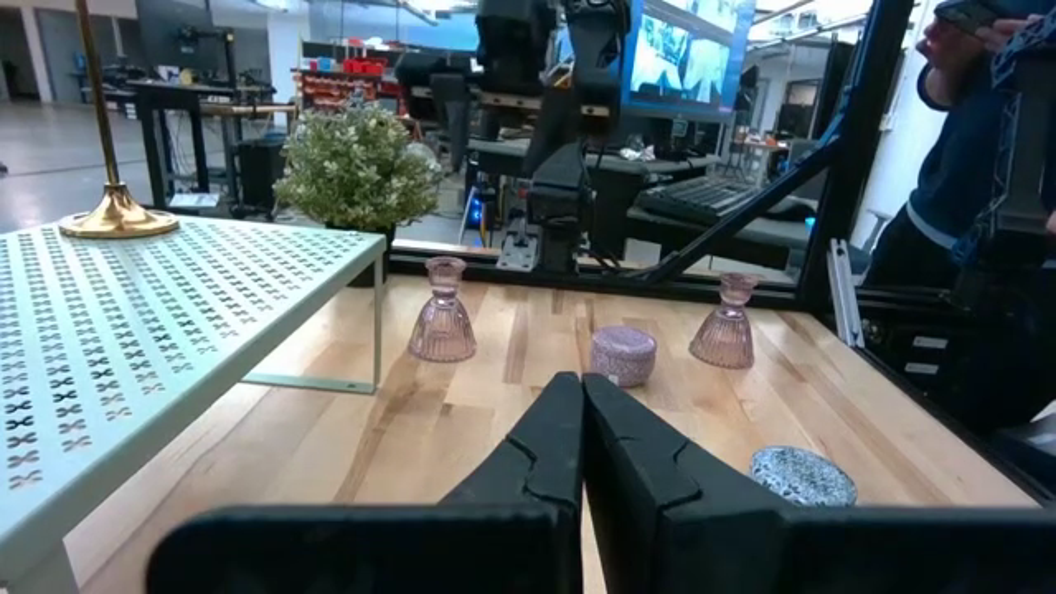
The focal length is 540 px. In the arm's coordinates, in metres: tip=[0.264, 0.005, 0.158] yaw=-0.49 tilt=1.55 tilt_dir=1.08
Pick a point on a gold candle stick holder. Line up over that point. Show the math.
Gold candle stick holder: at (119, 220)
Spot straight below the gripper: below the picture
Gap right in the picture ≈ -0.285 m
Gap up in the picture ≈ 0.252 m
Picture right, in the arm's axes = (cos(yaw), sin(yaw)) = (cos(-0.49), sin(-0.49)) = (0.882, -0.471)
Picture up, in the arm's axes = (-sin(yaw), cos(yaw)) = (0.471, 0.882)
Move = gap right × picture right + gap up × picture up = -0.285 × (0.882, -0.471) + 0.252 × (0.471, 0.882) = (-0.133, 0.356) m
Goal = tip + move = (0.264, 0.005) + (-0.133, 0.356) = (0.131, 0.361) m
Length of the move = √((-0.133)² + 0.356²) = 0.380 m
Lined up already (within 0.02 m)? 0.380 ≥ 0.02, so no
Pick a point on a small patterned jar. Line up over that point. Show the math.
Small patterned jar: at (624, 347)
Spot straight below the gripper: below the picture
Gap right in the picture ≈ 0.082 m
Gap up in the picture ≈ 0.333 m
Picture right, in the arm's axes = (cos(yaw), sin(yaw)) = (cos(-0.49), sin(-0.49)) = (0.882, -0.471)
Picture up, in the arm's axes = (-sin(yaw), cos(yaw)) = (0.471, 0.882)
Move = gap right × picture right + gap up × picture up = 0.082 × (0.882, -0.471) + 0.333 × (0.471, 0.882) = (0.229, 0.255) m
Goal = tip + move = (0.264, 0.005) + (0.229, 0.255) = (0.493, 0.260) m
Length of the move = √(0.229² + 0.255²) = 0.343 m
Lined up already (within 0.02 m)? 0.343 ≥ 0.02, so no
